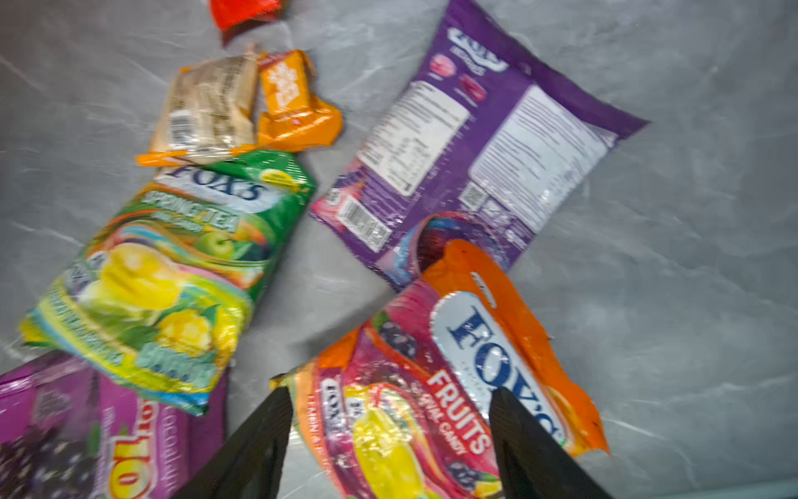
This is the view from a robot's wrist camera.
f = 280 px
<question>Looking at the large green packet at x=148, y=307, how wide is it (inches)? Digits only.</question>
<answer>4.4</answer>
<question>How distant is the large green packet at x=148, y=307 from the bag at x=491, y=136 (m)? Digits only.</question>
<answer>0.223</answer>
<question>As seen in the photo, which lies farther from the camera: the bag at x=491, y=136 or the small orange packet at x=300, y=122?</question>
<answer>small orange packet</answer>
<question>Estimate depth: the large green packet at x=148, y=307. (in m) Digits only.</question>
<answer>0.166</answer>
